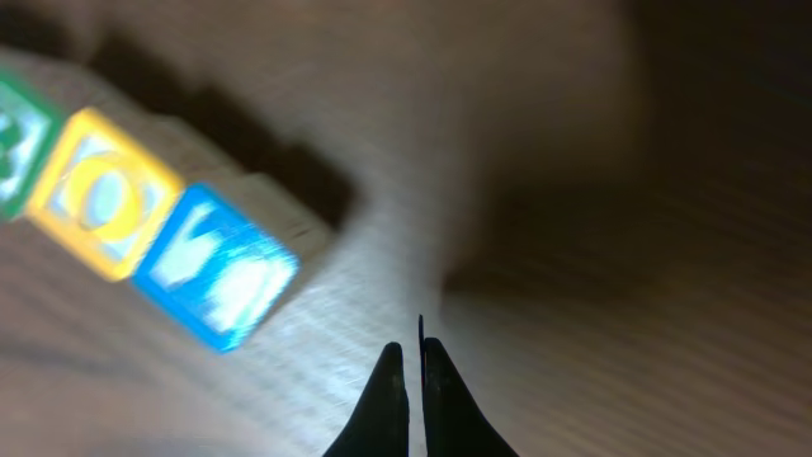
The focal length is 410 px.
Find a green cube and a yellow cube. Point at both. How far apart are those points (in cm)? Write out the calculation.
Green cube: pixel (32, 121), depth ≈ 9.2 cm
Yellow cube: pixel (108, 191), depth ≈ 9.2 cm
Offset across the image ≈ 2.3 cm
Depth offset = 9.2 − 9.2 = 0.0 cm
Total distance = √(offset across the image² + depth offset²) = √(2.3² + 0.0²) = 2.3 cm
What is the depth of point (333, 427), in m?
0.128
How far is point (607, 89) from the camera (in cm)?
10.1
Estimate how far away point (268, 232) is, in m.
0.090
